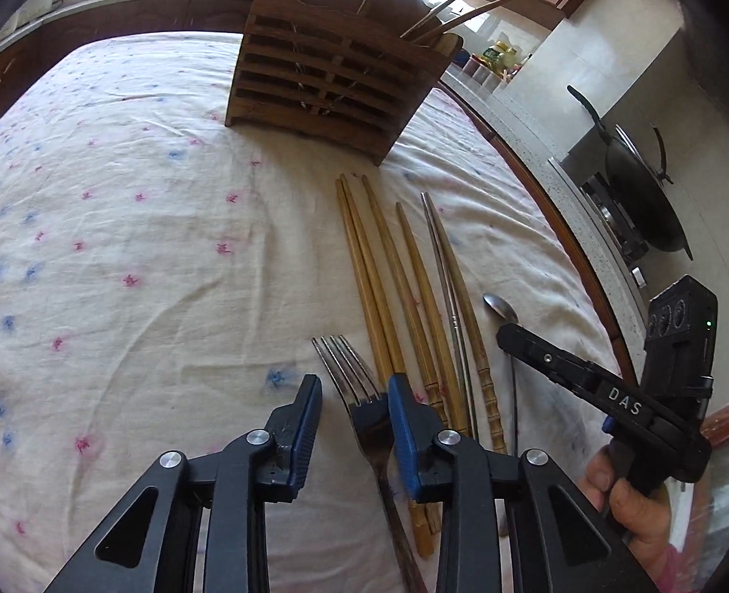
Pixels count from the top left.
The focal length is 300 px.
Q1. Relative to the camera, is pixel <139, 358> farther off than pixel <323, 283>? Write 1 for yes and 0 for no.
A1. 0

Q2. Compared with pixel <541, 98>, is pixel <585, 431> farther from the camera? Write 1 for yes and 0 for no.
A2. 0

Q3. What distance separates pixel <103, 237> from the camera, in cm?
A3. 10.8

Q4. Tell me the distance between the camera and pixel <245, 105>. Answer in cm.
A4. 18.2

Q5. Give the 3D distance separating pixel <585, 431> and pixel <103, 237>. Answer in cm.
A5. 39.9

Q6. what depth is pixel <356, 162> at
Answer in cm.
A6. 23.4

